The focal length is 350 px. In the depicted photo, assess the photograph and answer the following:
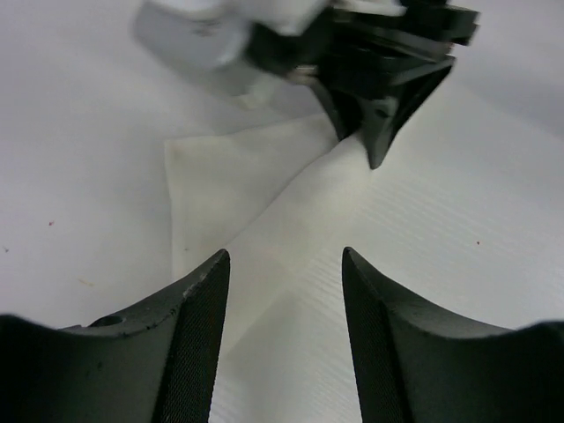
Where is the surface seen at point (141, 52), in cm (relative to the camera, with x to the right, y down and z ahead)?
(-11.3, -12.5, 26.6)

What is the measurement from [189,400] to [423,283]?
0.601 ft

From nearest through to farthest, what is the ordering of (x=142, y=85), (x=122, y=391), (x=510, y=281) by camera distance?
(x=122, y=391)
(x=510, y=281)
(x=142, y=85)

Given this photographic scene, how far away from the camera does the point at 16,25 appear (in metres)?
0.263

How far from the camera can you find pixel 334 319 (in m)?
0.219

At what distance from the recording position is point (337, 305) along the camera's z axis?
221mm

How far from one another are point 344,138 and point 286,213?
64 mm

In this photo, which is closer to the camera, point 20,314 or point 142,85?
point 20,314

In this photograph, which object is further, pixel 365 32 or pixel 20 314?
pixel 20 314

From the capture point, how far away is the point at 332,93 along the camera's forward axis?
19.1cm

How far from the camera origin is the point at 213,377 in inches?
4.63

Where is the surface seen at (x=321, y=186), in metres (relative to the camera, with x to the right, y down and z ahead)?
(0.023, -0.018, 0.236)

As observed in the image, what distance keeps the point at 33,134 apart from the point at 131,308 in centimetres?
21.9

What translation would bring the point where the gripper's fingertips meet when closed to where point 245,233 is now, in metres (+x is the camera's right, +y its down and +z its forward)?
(-0.026, -0.005, 0.081)

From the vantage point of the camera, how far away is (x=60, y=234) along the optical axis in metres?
0.218

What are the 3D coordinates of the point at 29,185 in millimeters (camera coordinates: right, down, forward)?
(-170, -18, 226)

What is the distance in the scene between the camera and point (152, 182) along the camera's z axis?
0.235 metres

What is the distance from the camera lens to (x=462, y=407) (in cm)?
5.3

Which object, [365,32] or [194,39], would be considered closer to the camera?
[194,39]

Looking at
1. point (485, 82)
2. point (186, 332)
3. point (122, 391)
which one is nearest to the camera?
point (122, 391)

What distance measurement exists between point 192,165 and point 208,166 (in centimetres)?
1.1

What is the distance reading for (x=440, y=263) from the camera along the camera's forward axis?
0.236 m

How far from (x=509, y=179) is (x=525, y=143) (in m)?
0.038

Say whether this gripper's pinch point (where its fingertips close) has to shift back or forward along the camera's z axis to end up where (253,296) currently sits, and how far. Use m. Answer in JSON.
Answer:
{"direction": "forward", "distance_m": 0.069}

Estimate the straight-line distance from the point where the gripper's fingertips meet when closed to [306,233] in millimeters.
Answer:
84

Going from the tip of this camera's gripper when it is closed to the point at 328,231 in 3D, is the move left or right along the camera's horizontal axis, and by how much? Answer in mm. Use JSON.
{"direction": "right", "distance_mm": 30}

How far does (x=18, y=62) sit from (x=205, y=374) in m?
0.280
